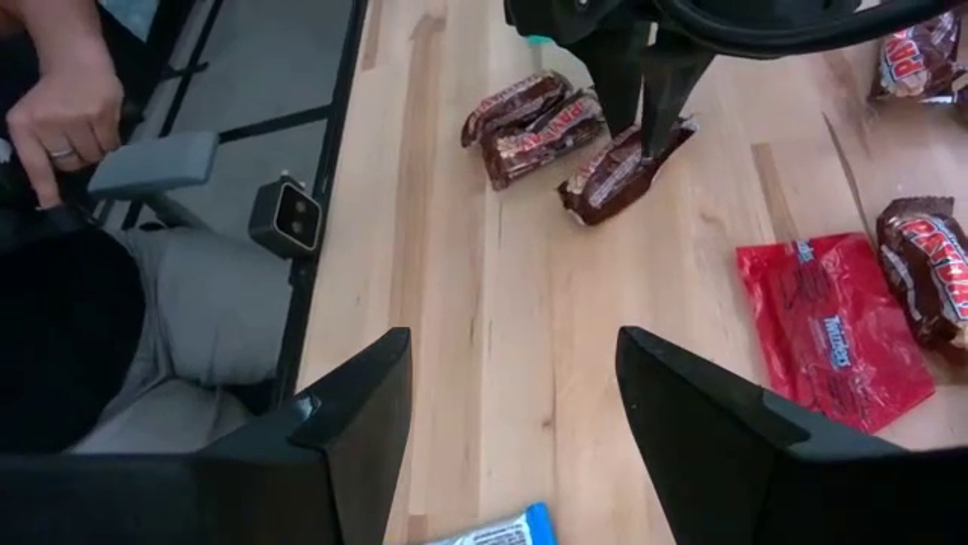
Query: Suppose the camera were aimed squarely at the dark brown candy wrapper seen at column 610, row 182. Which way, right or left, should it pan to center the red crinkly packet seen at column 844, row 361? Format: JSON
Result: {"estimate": "right"}
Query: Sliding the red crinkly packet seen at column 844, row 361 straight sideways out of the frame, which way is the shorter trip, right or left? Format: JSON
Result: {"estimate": "right"}
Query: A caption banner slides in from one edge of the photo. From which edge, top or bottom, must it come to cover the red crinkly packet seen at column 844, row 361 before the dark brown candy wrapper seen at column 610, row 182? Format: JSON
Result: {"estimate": "bottom"}
